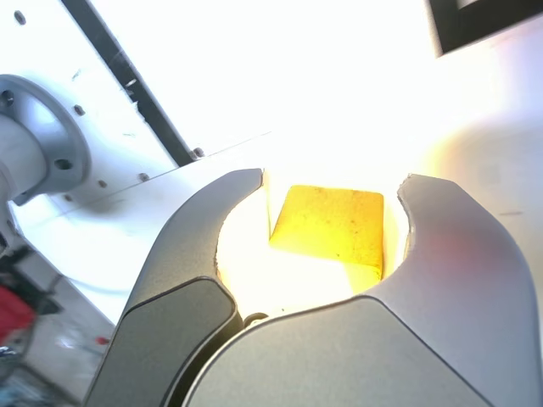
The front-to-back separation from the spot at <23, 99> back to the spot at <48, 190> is five centimetres.
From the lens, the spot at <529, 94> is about sixteen centimetres away.
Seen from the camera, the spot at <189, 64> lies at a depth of twenty-one centimetres.
